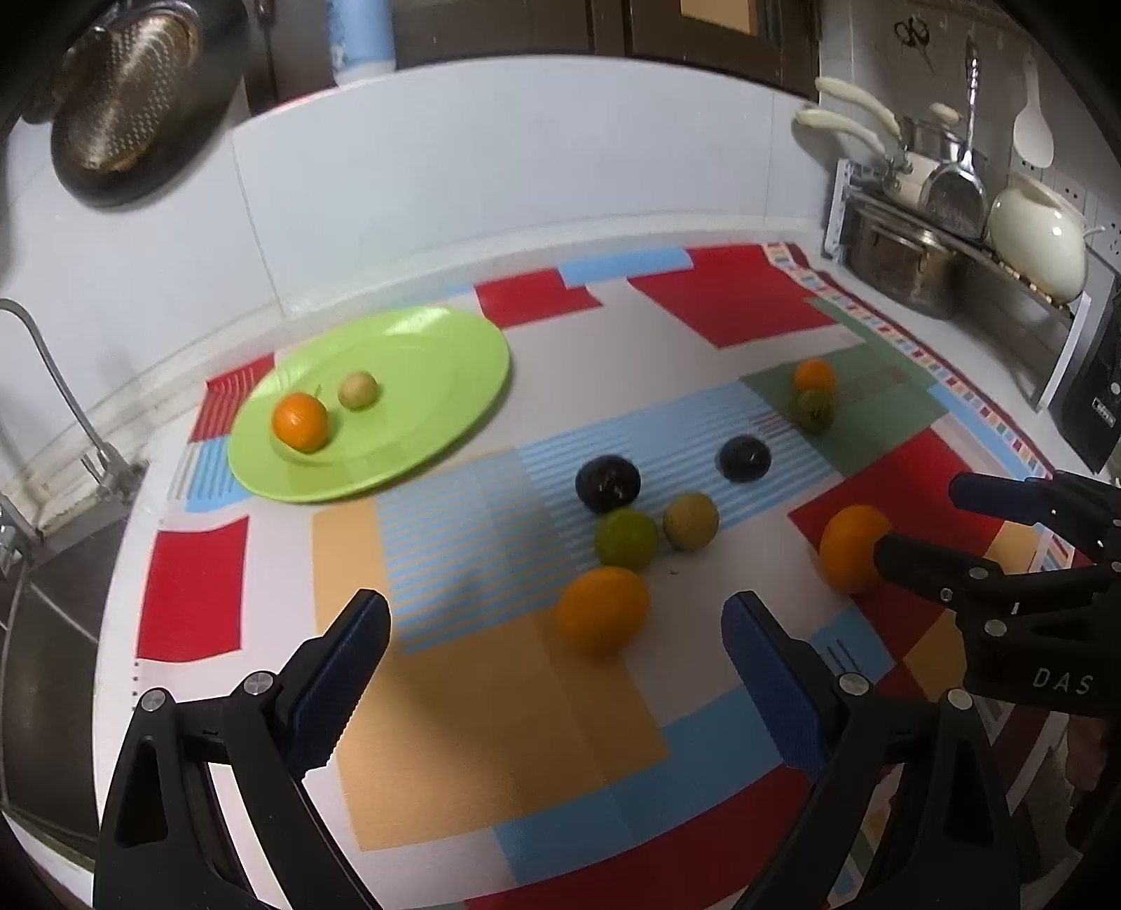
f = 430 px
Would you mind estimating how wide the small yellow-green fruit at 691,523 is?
It measures about 2.6cm.
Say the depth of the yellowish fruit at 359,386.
Approximately 26.0cm.
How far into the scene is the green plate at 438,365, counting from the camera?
Approximately 30.1cm.
